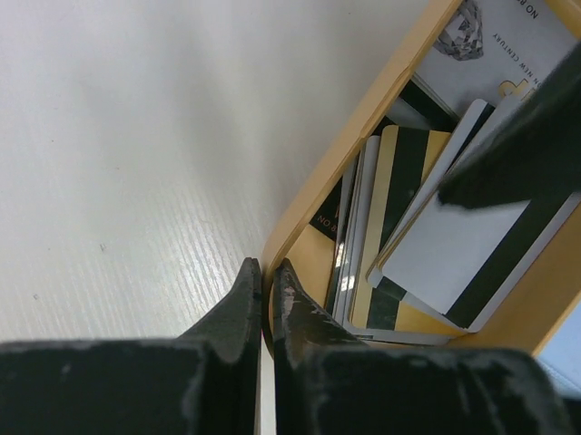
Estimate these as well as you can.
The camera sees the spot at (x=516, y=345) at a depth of 155 millimeters.
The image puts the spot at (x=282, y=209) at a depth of 183 millimeters.
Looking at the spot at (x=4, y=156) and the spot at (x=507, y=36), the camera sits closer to the spot at (x=507, y=36).
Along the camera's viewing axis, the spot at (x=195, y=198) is 183 millimeters out.
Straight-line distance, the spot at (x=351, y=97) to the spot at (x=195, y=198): 85 millimeters.
